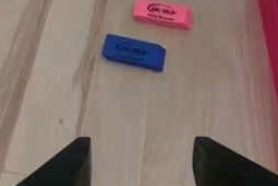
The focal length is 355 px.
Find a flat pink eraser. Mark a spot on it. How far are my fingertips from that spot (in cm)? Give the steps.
Where the fingertips would meet: pixel (142, 150), depth ≈ 10.9 cm
Flat pink eraser: pixel (162, 12), depth ≈ 30.1 cm
Ahead = object depth - fingertip depth = 30.1 - 10.9 = 19.2 cm
Right of the fingertips ≈ 3.6 cm
Down from the fingertips ≈ -8.5 cm
Distance = √(ahead² + right² + down²) = √(19.2² + 3.6² + (-8.5)²) = 21.3 cm
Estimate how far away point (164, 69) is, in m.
0.28
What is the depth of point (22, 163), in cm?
24.3
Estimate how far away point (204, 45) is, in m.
0.29
